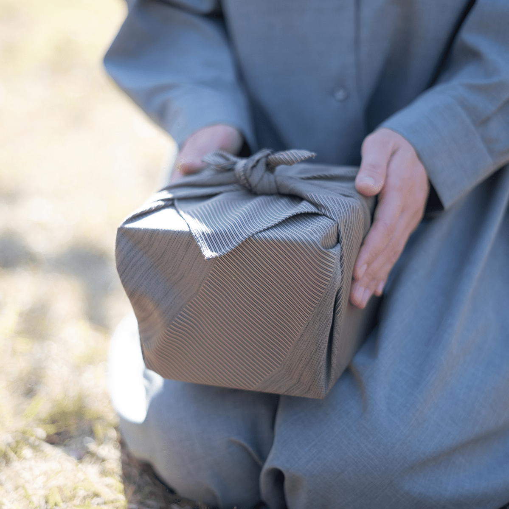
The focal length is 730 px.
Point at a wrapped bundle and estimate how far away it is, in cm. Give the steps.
Location: (248, 274)
Opposite edges: (140, 330), (372, 204)
Span in the image = sqrt((372 - 140)^2 + (330 - 204)^2) = 264 px
Real span: about 21.5 cm
Depth = focal length * real span / span in the image = 730 * 21.5 / 264 = 59.5 cm
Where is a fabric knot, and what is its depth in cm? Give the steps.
Location: (256, 167)
Opposite edges: (204, 161), (315, 155)
Span in the image = sqrt((315 - 204)^2 + (161 - 155)^2) = 111 px
Real span: about 9.7 cm
Depth = focal length * real span / span in the image = 730 * 9.7 / 111 = 63.8 cm
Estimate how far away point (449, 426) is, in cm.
63.0
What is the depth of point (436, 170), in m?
0.688
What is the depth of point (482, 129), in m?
0.709
